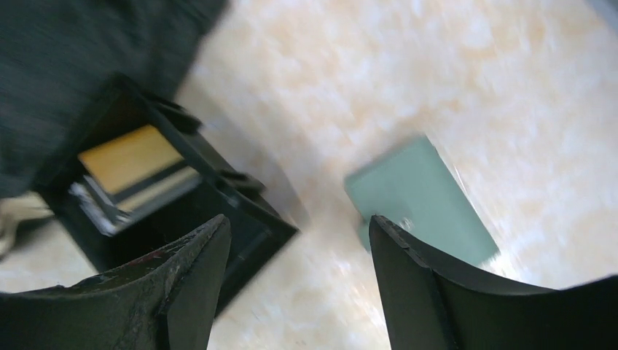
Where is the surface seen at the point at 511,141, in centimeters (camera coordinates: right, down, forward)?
(16.0, -2.8, 24.6)

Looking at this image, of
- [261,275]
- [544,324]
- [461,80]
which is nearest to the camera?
[544,324]

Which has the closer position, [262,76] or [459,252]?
[459,252]

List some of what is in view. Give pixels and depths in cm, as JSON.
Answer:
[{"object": "credit cards", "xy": [130, 156], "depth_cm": 25.8}]

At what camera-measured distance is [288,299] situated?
27.9 centimetres

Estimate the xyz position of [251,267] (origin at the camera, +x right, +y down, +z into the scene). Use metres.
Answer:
(-0.046, 0.071, 0.248)

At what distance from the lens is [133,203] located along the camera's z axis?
0.240 metres

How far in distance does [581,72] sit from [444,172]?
12.9 cm

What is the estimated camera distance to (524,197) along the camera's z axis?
24.2cm

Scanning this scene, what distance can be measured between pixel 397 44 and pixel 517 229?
0.586ft

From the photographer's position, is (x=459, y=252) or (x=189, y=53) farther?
(x=189, y=53)

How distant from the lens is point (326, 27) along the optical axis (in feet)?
0.935

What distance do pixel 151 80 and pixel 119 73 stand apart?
3.0 centimetres

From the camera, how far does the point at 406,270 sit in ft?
0.321

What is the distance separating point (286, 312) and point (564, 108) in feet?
0.919

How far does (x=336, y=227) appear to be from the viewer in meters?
0.273

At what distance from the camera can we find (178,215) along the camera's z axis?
305mm

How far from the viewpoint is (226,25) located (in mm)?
308
